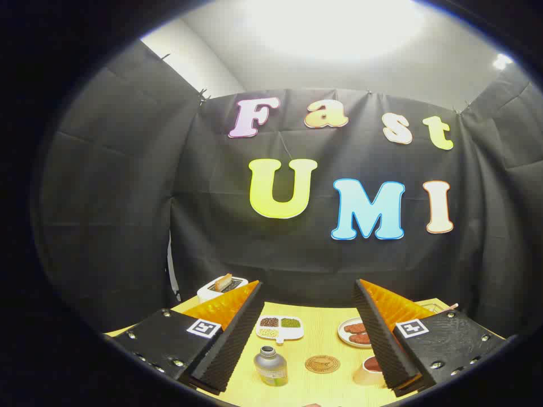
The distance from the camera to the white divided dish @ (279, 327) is 49.1 centimeters.
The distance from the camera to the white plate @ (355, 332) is 40.7 centimeters.
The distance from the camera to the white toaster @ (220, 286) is 53.5 centimeters.
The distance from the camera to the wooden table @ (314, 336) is 43.1 centimeters.
